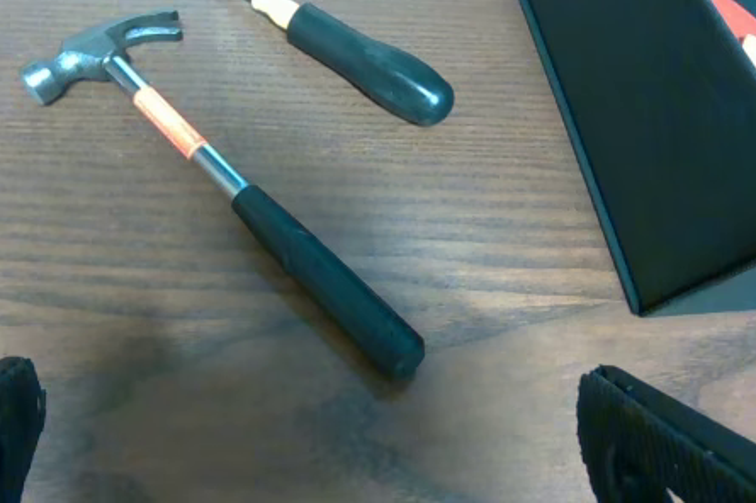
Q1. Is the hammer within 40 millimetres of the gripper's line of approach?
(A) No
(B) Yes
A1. A

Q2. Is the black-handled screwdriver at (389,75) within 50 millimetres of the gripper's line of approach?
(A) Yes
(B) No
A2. A

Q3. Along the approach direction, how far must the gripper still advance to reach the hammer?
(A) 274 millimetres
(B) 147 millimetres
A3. B

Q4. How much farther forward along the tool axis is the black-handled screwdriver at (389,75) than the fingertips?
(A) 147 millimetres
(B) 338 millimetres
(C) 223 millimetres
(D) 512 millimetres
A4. A

